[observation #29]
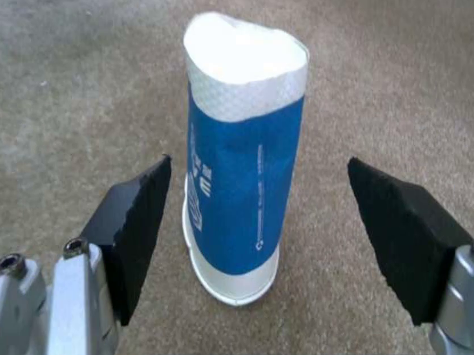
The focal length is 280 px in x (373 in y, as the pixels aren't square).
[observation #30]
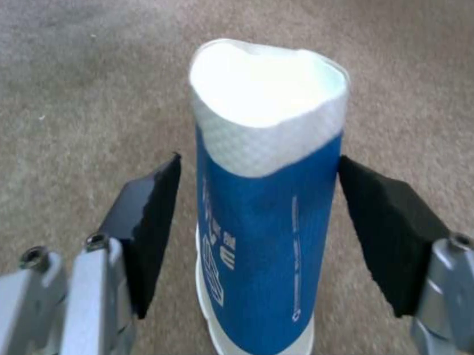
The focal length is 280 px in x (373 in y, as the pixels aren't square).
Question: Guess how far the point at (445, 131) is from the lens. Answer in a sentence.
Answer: I'd say 34.0 cm.

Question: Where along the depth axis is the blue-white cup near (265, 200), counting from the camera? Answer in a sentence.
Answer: I'd say 11.7 cm.

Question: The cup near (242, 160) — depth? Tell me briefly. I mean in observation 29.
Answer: Close to 14.4 cm.

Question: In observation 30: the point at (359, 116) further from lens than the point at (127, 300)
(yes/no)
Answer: Yes.

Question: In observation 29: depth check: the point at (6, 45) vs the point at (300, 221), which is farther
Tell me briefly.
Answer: The point at (6, 45).

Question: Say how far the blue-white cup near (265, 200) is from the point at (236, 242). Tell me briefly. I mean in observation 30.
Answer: Roughly 2.2 cm in a straight line.

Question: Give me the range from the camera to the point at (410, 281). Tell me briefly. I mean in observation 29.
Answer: Roughly 9.5 cm.

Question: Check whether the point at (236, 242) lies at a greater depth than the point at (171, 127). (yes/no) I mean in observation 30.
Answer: No.

